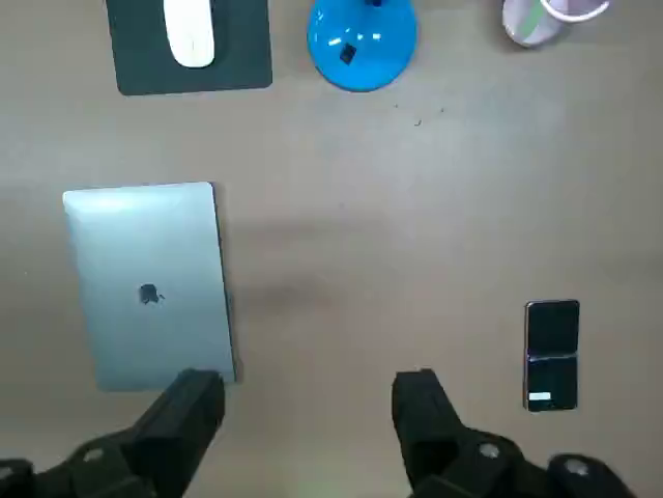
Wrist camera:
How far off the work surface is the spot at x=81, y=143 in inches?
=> 0.0
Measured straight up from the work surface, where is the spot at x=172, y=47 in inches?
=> 0.8
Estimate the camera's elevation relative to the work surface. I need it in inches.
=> 21.7
